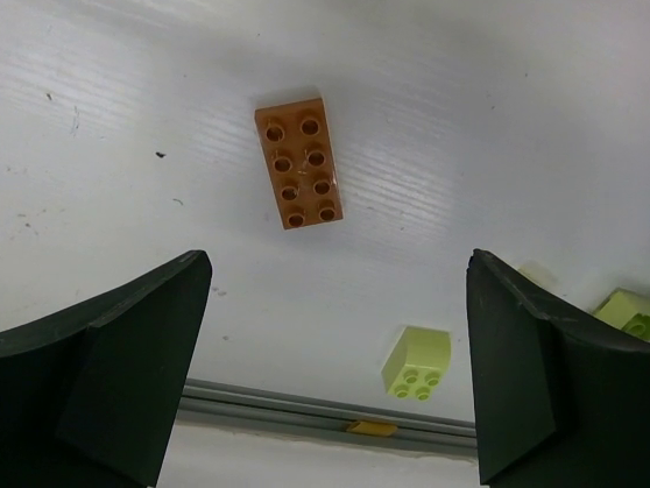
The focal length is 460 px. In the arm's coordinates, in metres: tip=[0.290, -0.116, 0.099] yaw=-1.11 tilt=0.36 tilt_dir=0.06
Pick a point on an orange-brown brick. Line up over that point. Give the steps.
Orange-brown brick: pixel (294, 129)
Going straight down, the gripper lands at: (303, 161)
Gap right in the image ≈ -0.004 m
Gap up in the image ≈ 0.015 m
Image right, in the arm's axes = (cos(yaw), sin(yaw)) = (cos(-1.11), sin(-1.11)) = (0.445, -0.896)
Image up, in the arm's axes = (-sin(yaw), cos(yaw)) = (0.896, 0.445)
Move = gap right × image right + gap up × image up = -0.004 × (0.445, -0.896) + 0.015 × (0.896, 0.445) = (0.012, 0.010) m
New position = tip + move = (0.290, -0.116) + (0.012, 0.010) = (0.302, -0.106) m
Length of the move = √(0.012² + 0.010²) = 0.016 m
Lined up already (within 0.02 m)? 0.016 < 0.02, so yes
